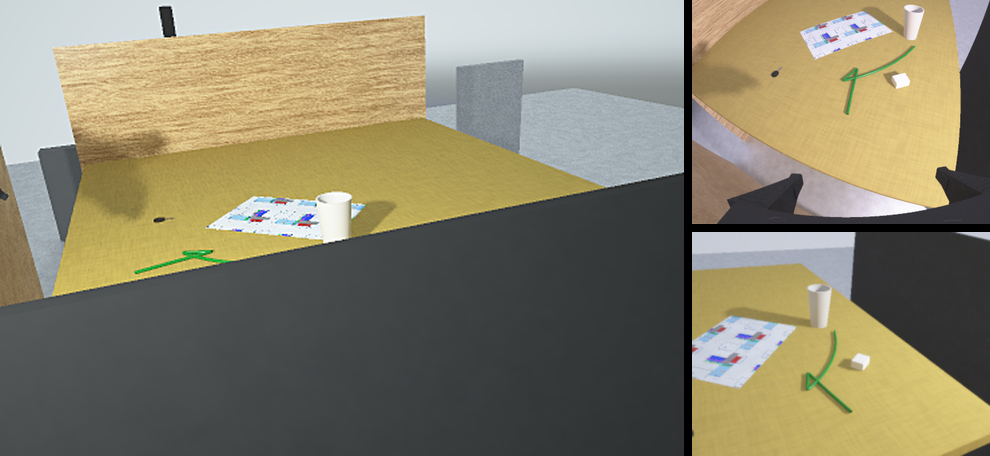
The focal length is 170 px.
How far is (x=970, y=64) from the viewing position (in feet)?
3.211

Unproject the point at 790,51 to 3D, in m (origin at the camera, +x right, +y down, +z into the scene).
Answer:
(-0.182, -0.210, 0.559)

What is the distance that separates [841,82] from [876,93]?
9.8 cm

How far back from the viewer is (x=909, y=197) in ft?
0.913

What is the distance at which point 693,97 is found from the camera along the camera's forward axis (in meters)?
0.729

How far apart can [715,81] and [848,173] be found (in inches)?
24.22

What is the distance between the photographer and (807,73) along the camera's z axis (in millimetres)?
484

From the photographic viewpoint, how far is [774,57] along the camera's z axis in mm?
555

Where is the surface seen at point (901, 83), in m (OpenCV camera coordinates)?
(0.148, -0.069, 0.399)

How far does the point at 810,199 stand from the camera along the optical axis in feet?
3.181

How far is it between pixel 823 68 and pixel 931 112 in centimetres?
31.7

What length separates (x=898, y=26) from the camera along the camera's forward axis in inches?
22.13

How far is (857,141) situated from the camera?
0.356 m

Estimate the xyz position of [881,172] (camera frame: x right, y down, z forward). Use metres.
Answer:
(0.076, 0.119, 0.313)

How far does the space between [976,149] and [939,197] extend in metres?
0.620

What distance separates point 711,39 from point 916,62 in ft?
3.414

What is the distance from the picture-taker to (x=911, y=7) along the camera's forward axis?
1.483ft
